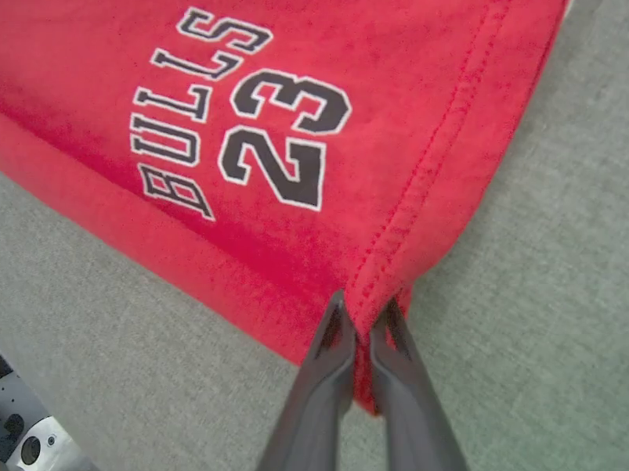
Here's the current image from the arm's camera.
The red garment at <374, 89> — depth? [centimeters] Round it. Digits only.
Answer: 11
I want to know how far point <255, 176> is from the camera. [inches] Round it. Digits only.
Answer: 5
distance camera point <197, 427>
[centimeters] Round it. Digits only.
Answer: 13
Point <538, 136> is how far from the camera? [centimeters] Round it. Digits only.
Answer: 10
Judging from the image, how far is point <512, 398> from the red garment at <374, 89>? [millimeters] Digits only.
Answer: 94
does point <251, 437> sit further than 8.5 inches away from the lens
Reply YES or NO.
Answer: NO
